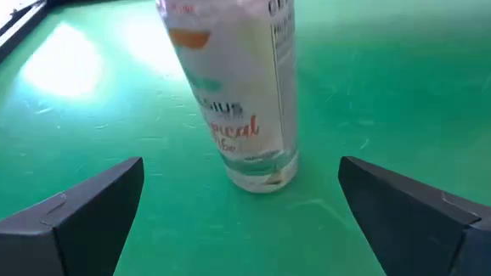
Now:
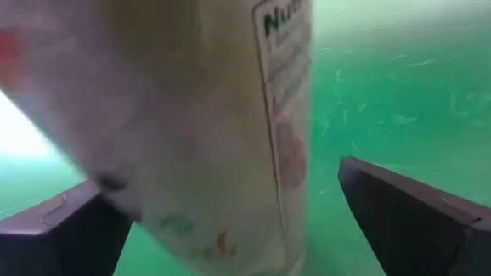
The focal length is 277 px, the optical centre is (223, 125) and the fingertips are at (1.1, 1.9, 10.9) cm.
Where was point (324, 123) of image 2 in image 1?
[332, 90]
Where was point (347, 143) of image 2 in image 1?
[346, 103]
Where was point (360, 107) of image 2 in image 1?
[362, 83]
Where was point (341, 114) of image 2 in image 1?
[347, 86]
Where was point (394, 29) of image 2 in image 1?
[408, 23]
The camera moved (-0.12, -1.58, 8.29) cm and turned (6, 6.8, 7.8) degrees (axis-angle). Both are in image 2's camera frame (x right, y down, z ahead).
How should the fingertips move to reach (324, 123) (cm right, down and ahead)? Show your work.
Same point in image 1: (332, 90)
Lens distortion: small
Corrected for the turn = (332, 90) rotated by (-6, -6.8, -7.8) degrees = (291, 108)
Disparity in x = 291 - 324 = -33 px
Pixels from centre = 291 - 223 = 68 px
Depth = (focal length · move right - pixels from centre · move ahead) / disparity = (277 · (-0.12) - 68 · 8.29) / (-33) = (-33.24 - 563.72) / (-33) = -596.96 / (-33) = 18.1 cm
Right of the camera = (x - centre x) · depth / focal length = (324 - 223) · 18.1 / 277 = 6.6 cm
Down from the camera = (y - centre y) · depth / focal length = (123 - 125) · 18.1 / 277 = -0.1 cm
Offset = (right, down, depth) - fingertips = (6.6, -0.1, 18.1) - (1.1, 1.9, 10.9) = (5.5, -2.0, 7.2) cm
If I closed now, would that point be between the fingertips? no
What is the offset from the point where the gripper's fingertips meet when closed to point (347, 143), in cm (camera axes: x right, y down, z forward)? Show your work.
Same point in image 1: (346, 103)
Lens distortion: small
Corrected for the turn = (346, 103) rotated by (-6, -6.8, -7.8) degrees = (306, 119)
Disparity in x = 306 - 347 = -41 px
Pixels from centre = 306 - 223 = 83 px
Depth = (focal length · move right - pixels from centre · move ahead) / disparity = (277 · (-0.12) - 83 · 8.29) / (-41) = (-33.24 - 688.07) / (-41) = -721.31 / (-41) = 17.6 cm
Right of the camera = (x - centre x) · depth / focal length = (347 - 223) · 17.6 / 277 = 7.9 cm
Down from the camera = (y - centre y) · depth / focal length = (143 - 125) · 17.6 / 277 = 1.1 cm
Offset = (right, down, depth) - fingertips = (7.9, 1.1, 17.6) - (1.1, 1.9, 10.9) = (6.8, -0.8, 6.7) cm
If I closed now, would that point be between the fingertips? no
